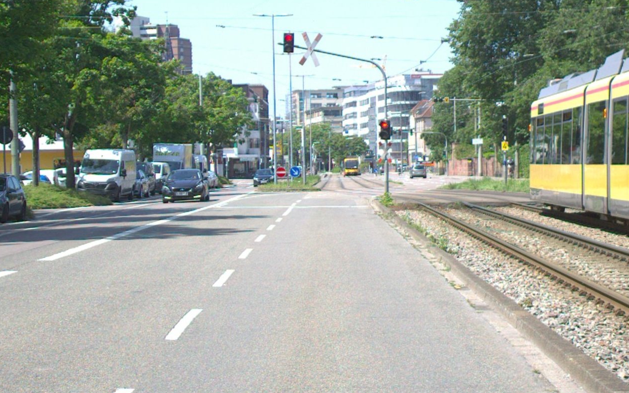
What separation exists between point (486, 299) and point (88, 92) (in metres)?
58.9

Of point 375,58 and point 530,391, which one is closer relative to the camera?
point 530,391

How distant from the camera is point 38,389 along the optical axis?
11.3 metres

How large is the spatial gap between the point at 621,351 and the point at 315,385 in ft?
8.84

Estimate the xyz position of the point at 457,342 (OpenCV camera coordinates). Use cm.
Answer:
(119, 121, 1423)

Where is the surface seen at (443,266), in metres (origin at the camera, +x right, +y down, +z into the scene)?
(1.82, 0.98, 24.13)

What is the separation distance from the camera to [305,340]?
14.3 m

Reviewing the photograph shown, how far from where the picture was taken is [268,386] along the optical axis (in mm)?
11534

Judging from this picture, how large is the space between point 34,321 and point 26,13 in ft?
134

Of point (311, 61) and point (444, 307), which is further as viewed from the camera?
point (311, 61)

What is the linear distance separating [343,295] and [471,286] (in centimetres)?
197

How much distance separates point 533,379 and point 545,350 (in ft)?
6.69

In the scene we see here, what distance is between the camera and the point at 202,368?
41.0 feet

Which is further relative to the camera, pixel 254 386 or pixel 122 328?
pixel 122 328

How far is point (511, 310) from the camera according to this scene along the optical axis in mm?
16993

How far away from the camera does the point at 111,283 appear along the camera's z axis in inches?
822

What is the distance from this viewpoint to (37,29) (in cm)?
5515

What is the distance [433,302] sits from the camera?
18.2 metres

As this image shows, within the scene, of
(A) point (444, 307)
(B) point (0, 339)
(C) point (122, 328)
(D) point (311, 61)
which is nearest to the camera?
(B) point (0, 339)

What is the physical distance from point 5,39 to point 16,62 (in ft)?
16.2

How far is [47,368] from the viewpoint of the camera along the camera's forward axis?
12433mm

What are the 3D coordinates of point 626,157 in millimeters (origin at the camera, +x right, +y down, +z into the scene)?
(6055, -755, 33175)

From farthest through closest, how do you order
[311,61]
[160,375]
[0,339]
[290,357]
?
[311,61] → [0,339] → [290,357] → [160,375]
